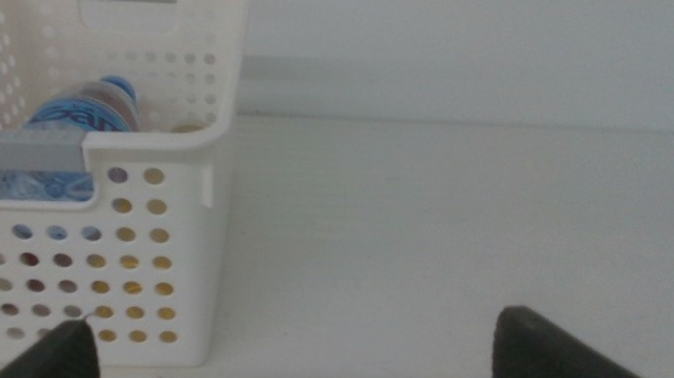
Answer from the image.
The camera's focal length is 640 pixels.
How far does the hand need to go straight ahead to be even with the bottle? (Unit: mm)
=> 254 mm.
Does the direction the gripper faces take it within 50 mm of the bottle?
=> No.
